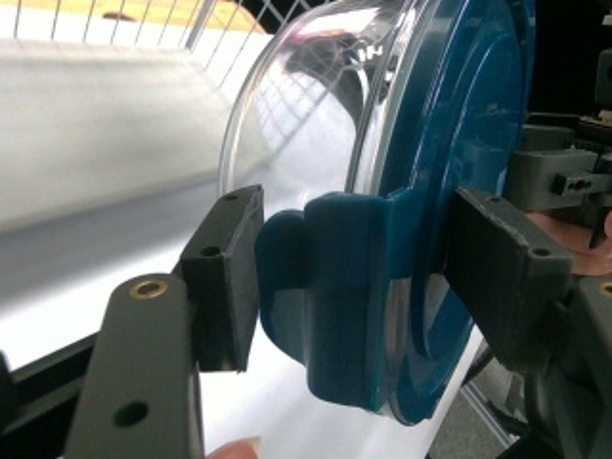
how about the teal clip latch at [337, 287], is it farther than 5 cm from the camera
Yes
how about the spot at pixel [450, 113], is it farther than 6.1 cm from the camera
Yes
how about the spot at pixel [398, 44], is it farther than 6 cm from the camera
Yes
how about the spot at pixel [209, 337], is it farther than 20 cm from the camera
No
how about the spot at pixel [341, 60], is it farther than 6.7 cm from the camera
Yes
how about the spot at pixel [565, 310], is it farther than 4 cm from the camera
Yes
